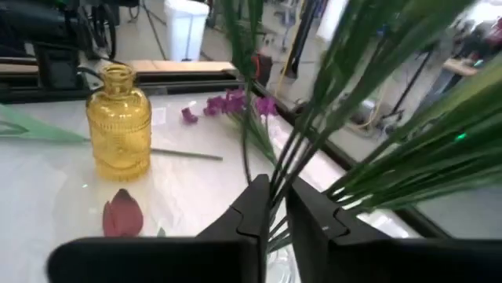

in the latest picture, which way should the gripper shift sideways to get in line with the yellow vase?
left
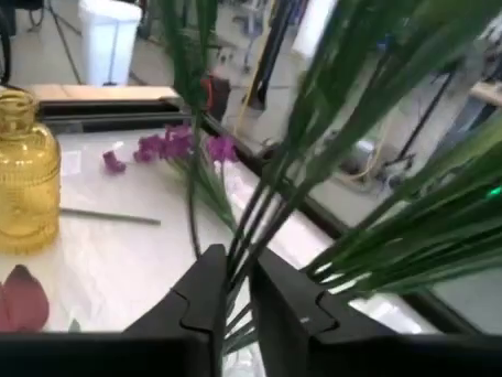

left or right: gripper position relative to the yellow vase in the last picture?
right
